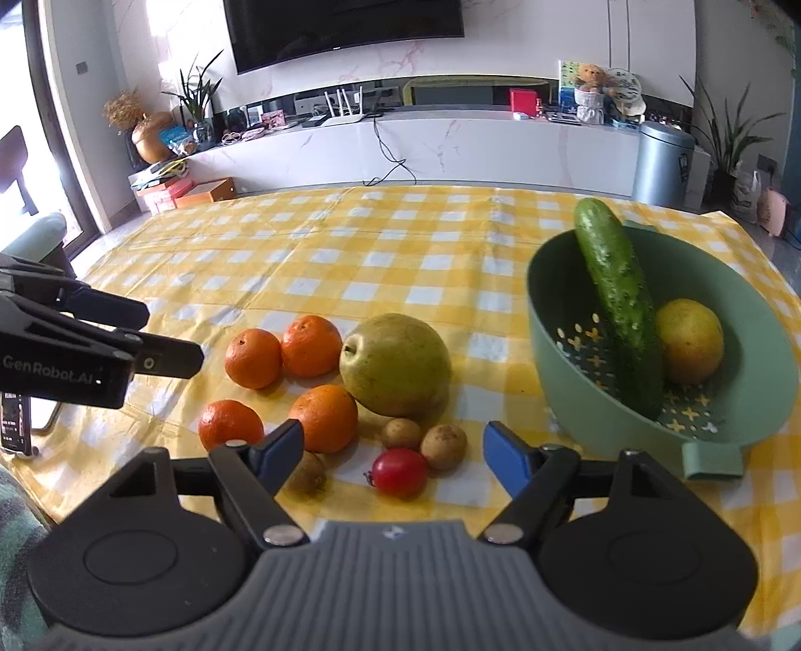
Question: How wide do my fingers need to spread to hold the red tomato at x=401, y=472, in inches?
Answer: approximately 1.2 inches

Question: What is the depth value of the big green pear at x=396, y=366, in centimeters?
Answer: approximately 20.4 centimeters

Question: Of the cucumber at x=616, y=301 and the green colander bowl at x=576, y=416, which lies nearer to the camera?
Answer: the green colander bowl

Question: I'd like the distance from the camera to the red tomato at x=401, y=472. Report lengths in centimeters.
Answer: approximately 19.0 centimeters

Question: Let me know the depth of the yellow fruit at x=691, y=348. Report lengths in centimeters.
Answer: approximately 19.1 centimeters

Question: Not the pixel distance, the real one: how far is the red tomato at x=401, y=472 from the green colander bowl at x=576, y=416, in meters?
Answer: approximately 0.095 meters

